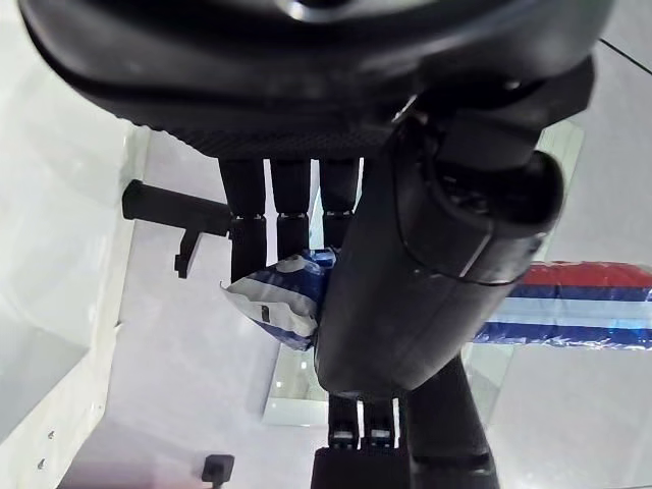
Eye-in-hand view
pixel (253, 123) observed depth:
5.6 cm
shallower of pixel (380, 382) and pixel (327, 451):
pixel (380, 382)
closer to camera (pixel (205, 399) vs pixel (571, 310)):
pixel (571, 310)
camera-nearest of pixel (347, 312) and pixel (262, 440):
pixel (347, 312)
